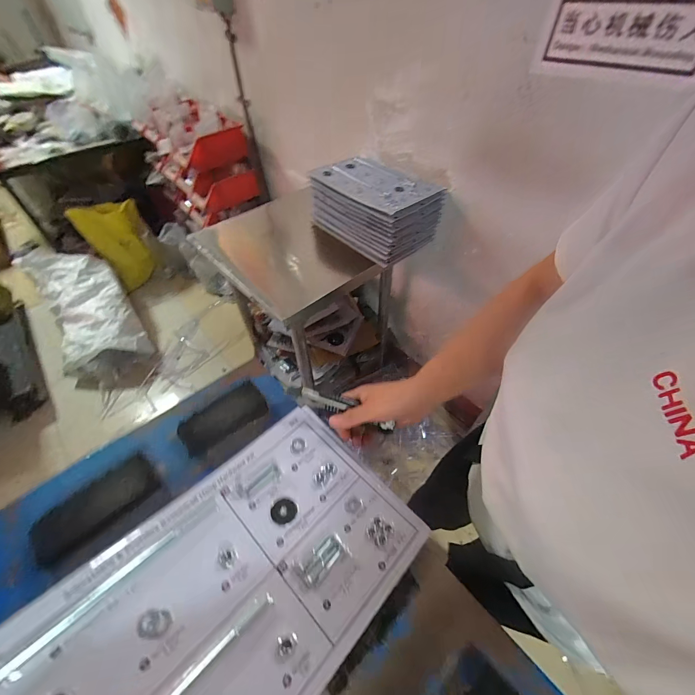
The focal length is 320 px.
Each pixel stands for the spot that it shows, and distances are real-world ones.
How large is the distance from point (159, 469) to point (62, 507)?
0.112 meters

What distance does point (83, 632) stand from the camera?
0.308 meters

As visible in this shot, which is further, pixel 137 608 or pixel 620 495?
pixel 137 608

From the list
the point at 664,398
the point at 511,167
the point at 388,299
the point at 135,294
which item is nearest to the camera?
the point at 664,398

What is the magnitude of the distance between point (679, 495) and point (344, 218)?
1082mm

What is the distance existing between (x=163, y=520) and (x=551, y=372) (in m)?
0.436

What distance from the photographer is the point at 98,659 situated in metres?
0.299

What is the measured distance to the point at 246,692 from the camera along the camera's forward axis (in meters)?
0.298

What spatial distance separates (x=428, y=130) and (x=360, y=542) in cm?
122.3

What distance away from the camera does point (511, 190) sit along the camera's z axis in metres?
0.961

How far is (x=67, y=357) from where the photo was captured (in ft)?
5.931

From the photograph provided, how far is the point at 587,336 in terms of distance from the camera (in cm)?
23.8

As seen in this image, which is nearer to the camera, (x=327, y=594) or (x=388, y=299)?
(x=327, y=594)

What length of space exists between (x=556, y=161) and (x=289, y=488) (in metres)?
1.074

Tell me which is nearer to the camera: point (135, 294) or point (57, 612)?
point (57, 612)

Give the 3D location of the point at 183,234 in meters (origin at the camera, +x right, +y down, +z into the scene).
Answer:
(-1.161, -0.797, 2.273)

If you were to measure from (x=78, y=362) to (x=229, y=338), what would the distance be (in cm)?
82.6

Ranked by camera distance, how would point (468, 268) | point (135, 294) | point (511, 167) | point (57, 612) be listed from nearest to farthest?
point (57, 612) → point (511, 167) → point (468, 268) → point (135, 294)

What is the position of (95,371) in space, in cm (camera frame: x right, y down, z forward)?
(-145.3, 13.9, 185.4)

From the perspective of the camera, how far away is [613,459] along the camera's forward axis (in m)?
0.208

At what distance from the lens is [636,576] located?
18.2 centimetres

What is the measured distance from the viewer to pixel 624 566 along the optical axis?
18.8cm

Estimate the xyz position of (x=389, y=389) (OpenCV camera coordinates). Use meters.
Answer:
(0.058, 0.058, 0.445)
